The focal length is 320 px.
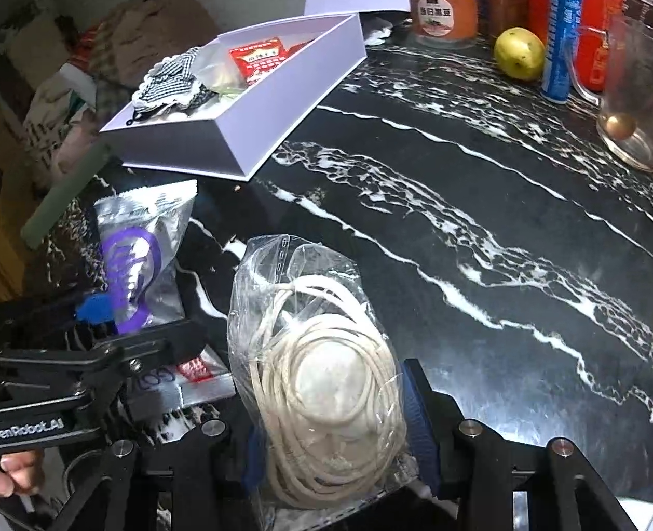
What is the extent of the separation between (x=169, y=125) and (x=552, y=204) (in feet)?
0.892

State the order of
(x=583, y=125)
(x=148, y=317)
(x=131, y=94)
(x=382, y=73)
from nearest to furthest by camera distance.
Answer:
(x=148, y=317) → (x=583, y=125) → (x=382, y=73) → (x=131, y=94)

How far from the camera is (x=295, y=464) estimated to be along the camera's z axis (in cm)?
9.2

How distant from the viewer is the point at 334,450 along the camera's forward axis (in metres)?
0.096

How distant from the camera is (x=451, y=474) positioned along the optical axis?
5.9 centimetres

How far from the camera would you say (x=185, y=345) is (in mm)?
129

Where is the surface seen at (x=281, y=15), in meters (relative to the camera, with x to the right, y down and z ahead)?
(-0.127, -0.659, 0.649)

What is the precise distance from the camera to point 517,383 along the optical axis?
0.114 metres

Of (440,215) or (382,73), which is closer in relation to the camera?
(440,215)

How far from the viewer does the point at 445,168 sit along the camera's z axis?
0.189m

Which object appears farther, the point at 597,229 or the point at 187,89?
the point at 187,89

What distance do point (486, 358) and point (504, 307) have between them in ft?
0.089

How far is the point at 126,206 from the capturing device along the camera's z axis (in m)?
0.144

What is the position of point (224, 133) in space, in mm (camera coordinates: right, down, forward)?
(-69, -89, 194)

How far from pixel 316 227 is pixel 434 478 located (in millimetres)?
149

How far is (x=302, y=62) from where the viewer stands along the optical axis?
0.748 feet

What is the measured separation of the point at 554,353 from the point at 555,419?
31mm
